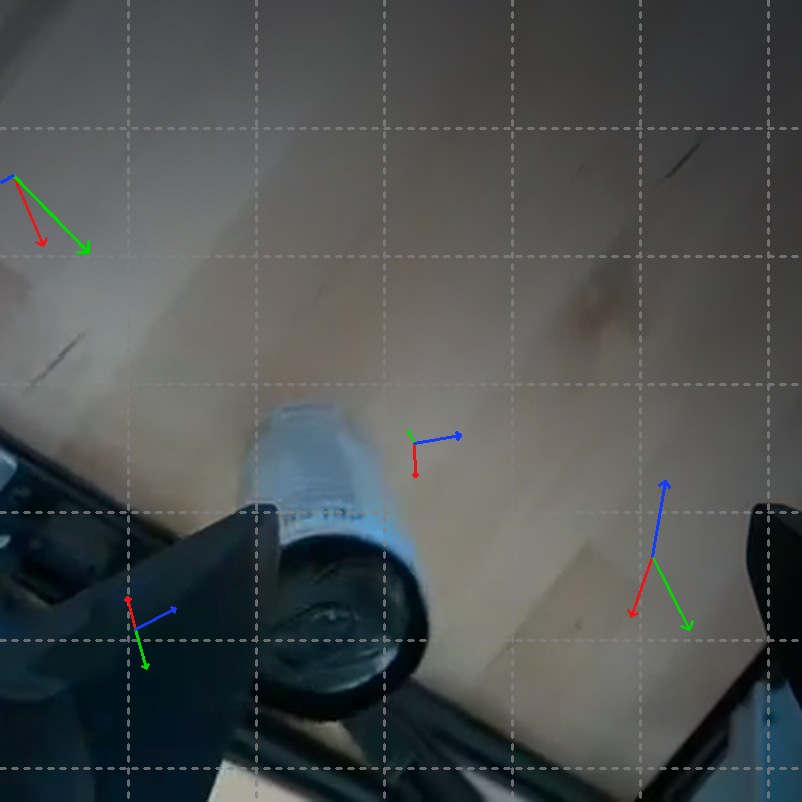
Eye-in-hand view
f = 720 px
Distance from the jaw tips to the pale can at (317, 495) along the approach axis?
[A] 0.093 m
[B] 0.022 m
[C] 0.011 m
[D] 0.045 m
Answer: [A]
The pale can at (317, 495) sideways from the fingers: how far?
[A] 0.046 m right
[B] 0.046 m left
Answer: [B]
